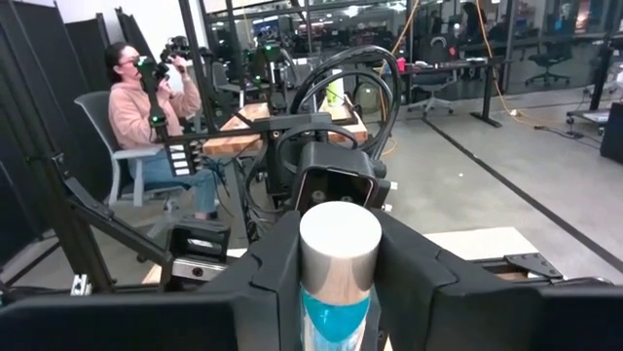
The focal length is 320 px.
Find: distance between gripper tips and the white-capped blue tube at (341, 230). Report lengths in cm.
2.1 centimeters.
